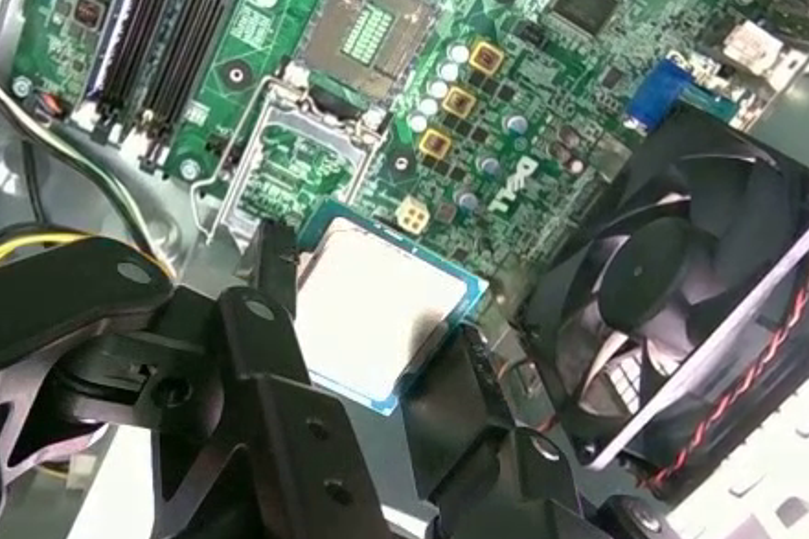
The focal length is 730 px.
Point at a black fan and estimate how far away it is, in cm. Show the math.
Pixel: (706, 208)
Opposite edges: (567, 425), (768, 151)
Size in pixels = √((768 − 567)² + (425 − 151)²) = 340 px
Actual size ≈ 9.2 cm
Distance from the camera = focal length × actual size ÷ size in pixels = 730 × 9.2 ÷ 340 = 19.8 cm
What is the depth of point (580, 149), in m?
0.297
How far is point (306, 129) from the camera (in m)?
0.289
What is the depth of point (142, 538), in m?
0.220
